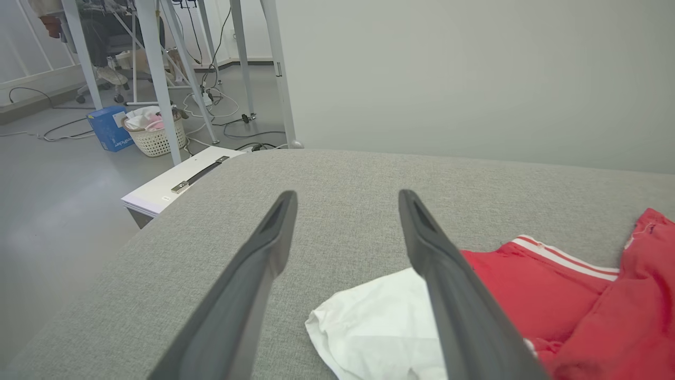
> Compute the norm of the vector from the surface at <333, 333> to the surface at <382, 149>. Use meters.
0.54 m
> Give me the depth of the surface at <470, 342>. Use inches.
2 in
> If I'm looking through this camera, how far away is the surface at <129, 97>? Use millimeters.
2011 mm
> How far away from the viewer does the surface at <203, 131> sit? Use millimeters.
1451 mm
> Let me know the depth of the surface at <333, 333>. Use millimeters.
189 mm
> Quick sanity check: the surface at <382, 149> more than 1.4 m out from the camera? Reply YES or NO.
NO
